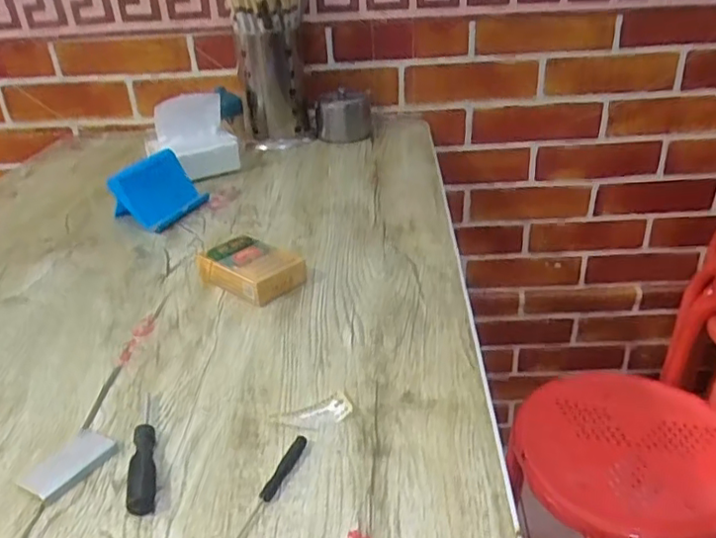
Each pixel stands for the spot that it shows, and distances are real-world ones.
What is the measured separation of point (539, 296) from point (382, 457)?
2.996ft

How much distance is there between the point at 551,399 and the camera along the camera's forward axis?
85.8cm

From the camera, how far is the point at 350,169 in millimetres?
798

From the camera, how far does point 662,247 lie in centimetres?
117.8

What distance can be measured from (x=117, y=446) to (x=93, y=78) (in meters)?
0.765

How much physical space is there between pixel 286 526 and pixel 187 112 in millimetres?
592

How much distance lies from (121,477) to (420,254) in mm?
324

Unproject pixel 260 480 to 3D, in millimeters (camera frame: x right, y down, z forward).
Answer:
(-56, 121, 357)

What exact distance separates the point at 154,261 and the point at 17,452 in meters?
0.253

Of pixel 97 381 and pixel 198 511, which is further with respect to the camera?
pixel 97 381

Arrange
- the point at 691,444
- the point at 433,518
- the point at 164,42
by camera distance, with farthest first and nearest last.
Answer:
the point at 164,42 > the point at 691,444 > the point at 433,518

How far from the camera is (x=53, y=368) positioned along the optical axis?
469 millimetres

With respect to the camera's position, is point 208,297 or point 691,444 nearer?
point 208,297

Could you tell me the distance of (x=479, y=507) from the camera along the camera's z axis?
0.333 meters

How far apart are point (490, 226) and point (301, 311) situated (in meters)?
0.697

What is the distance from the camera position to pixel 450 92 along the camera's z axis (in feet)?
3.312

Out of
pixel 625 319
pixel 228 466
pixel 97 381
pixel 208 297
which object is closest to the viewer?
pixel 228 466

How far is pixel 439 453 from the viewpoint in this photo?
0.370 metres

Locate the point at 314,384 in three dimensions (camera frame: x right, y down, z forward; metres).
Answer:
(-0.030, 0.080, 0.432)

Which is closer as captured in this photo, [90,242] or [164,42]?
[90,242]

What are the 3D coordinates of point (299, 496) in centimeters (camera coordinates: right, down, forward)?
(-3.3, 12.7, 34.8)

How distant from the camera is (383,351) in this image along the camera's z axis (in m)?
0.459

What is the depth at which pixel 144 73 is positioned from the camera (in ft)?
3.163
